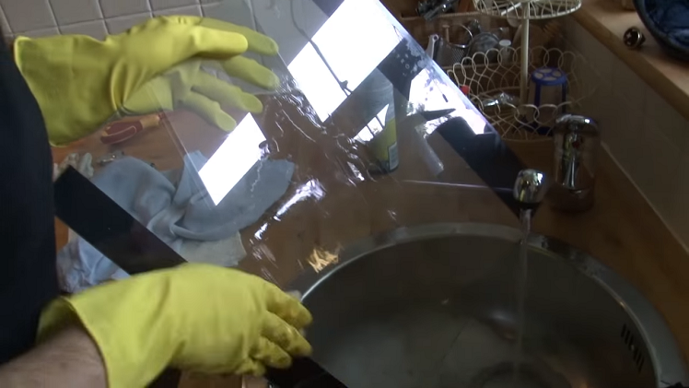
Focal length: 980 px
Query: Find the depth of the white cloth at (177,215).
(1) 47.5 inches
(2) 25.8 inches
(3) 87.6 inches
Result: (1) 47.5 inches
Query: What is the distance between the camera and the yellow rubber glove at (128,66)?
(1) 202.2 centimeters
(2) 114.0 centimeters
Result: (2) 114.0 centimeters
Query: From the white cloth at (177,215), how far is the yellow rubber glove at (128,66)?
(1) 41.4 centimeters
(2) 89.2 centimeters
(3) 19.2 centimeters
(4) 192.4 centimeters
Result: (3) 19.2 centimeters
